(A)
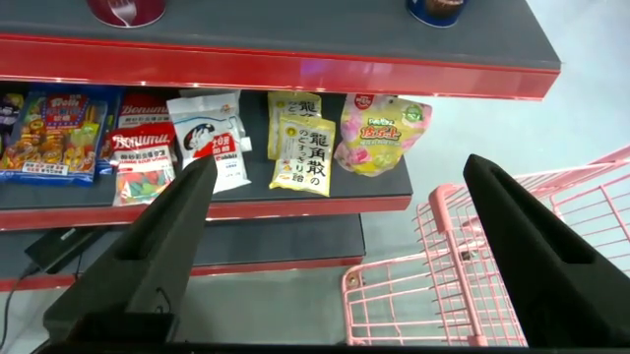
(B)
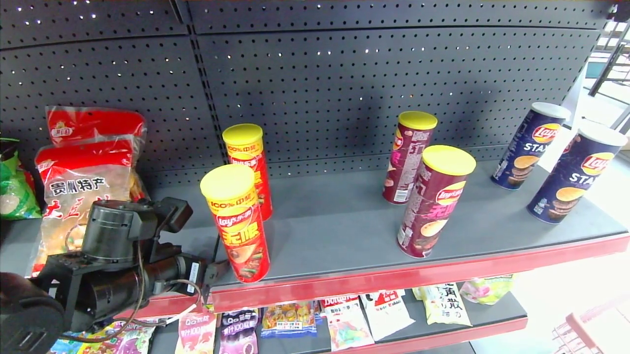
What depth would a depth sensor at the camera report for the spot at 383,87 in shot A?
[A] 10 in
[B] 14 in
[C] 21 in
B
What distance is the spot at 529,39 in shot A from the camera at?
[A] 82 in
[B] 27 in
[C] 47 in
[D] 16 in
D
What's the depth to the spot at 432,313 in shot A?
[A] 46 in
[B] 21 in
A
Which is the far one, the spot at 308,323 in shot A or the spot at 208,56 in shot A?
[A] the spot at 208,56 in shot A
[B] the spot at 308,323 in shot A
B
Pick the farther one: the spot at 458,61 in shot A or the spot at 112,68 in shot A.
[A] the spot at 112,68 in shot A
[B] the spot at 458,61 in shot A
B
